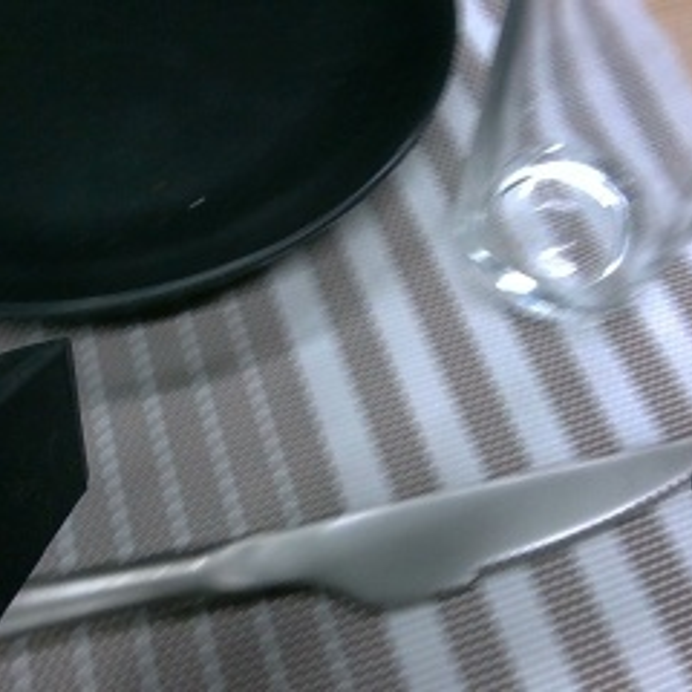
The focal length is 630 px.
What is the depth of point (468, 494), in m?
0.143
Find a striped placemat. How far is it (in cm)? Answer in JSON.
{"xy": [347, 390], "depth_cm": 15.9}
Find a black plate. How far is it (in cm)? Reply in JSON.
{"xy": [24, 157], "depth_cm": 18.1}
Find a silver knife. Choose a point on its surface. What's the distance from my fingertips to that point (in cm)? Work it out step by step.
Where the fingertips would meet: at (385, 388), depth ≈ 11.4 cm
Silver knife: at (396, 555), depth ≈ 13.7 cm
Ahead = object depth − fingertip depth = 13.7 − 11.4 = 2.3 cm
Right of the fingertips ≈ 0.5 cm
Down from the fingertips ≈ 3.8 cm
Straight-line distance = √(ahead² + right² + down²) = √(2.3² + 0.5² + 3.8²) = 4.5 cm
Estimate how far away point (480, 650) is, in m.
0.133
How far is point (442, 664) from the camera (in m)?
0.132
